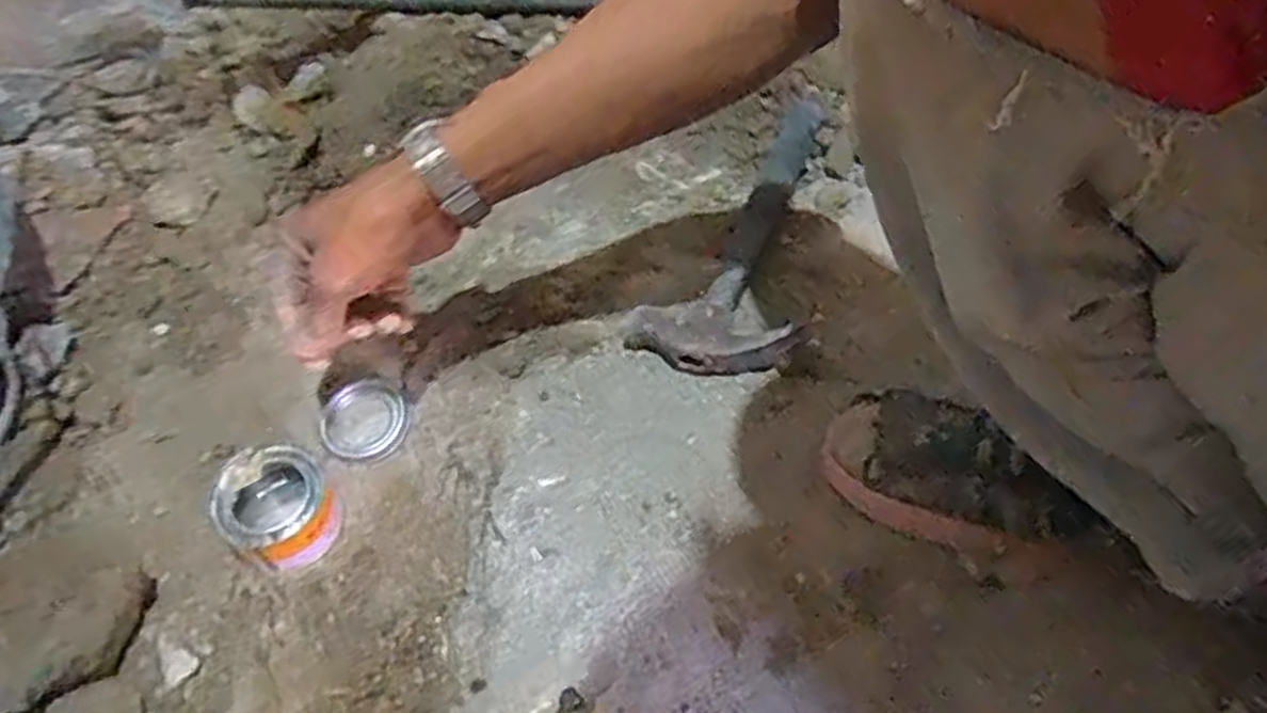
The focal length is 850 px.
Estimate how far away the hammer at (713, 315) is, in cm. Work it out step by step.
Edge pixels: (817, 99), (626, 348)
Real size across the view ≈ 24.8 cm
Size in the image = √((817 - 626)² + (348 - 99)²) = 314 px
Depth = focal length · real size / size in the image = 850 · 24.8 / 314 = 67.1 cm
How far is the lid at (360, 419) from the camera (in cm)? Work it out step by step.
Edge pixels: (319, 419), (411, 419)
Real size across the view ≈ 6.4 cm
Size in the image = 411 - 319 = 92 px
Depth = focal length · real size / size in the image = 850 · 6.4 / 92 = 59.1 cm
